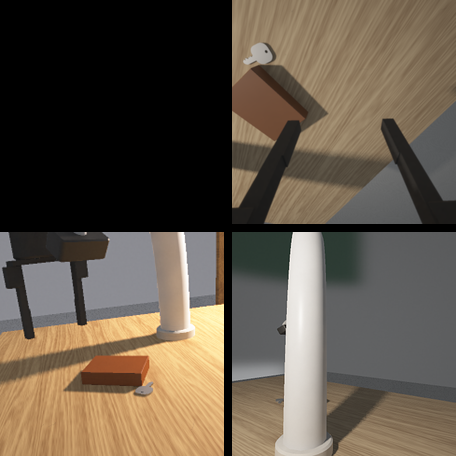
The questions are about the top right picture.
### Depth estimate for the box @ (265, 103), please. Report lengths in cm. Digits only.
20.3

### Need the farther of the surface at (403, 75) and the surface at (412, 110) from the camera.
surface at (412, 110)

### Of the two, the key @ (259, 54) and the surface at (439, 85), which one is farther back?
surface at (439, 85)

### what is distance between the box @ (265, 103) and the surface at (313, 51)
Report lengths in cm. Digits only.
10.5

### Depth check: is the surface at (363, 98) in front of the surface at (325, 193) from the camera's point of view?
yes

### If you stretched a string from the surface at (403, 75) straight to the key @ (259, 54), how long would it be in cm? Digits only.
21.4

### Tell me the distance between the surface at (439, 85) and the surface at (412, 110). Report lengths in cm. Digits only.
5.8

